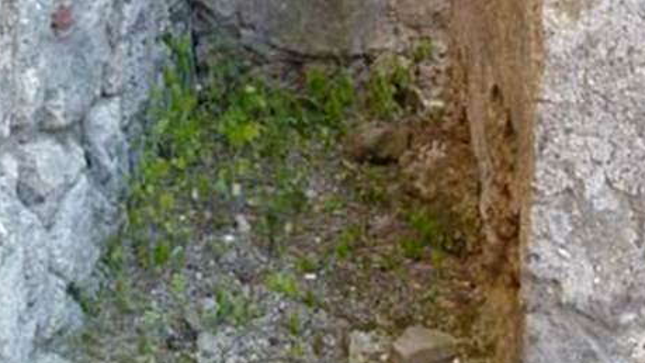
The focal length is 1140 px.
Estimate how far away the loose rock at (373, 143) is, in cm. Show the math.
Endpoints: (345, 142), (409, 142)
Physical span: about 14.5 cm
Span in pixels = 409 - 345 = 64 px
Distance from the camera = focal length * physical span / span in pixels = 1140 * 14.5 / 64 = 258.3 cm
